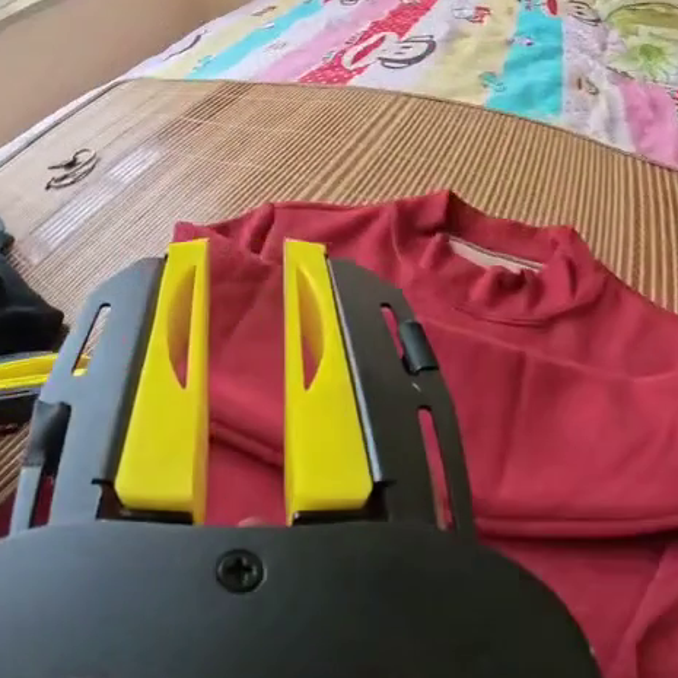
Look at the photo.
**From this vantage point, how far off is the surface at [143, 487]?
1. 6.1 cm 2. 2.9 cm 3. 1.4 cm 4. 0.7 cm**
1

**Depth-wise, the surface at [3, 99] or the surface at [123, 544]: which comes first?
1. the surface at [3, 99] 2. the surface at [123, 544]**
2

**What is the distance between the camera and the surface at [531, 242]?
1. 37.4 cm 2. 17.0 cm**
1

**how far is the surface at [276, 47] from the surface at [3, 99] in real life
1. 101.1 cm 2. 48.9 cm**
1

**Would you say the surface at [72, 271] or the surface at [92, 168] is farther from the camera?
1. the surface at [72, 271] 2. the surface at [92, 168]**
2

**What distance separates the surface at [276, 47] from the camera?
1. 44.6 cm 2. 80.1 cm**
2

